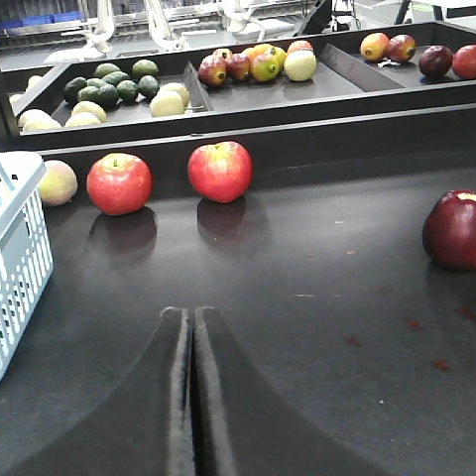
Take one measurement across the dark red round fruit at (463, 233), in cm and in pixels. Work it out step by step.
Physical span ≈ 8.5 cm
Endpoints: (463, 189), (463, 270)
Span in pixels = 270 - 189 = 81 px
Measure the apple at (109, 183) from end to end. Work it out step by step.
Physical span ≈ 9.7 cm
Endpoints: (86, 183), (152, 183)
Span in pixels = 152 - 86 = 66 px
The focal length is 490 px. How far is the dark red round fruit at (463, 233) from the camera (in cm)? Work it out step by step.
Distance from the camera = focal length * physical span / span in pixels = 490 * 8.5 / 81 = 51.4 cm
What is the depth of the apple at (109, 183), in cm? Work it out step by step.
Distance from the camera = focal length * physical span / span in pixels = 490 * 9.7 / 66 = 72.0 cm
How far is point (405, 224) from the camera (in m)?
0.64
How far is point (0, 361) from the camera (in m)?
0.46
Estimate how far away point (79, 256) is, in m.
0.67
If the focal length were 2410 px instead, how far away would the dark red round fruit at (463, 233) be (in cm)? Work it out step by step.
Distance from the camera = focal length * physical span / span in pixels = 2410 * 8.5 / 81 = 252.9 cm
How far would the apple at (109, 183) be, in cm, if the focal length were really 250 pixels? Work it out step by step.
Distance from the camera = focal length * physical span / span in pixels = 250 * 9.7 / 66 = 36.7 cm
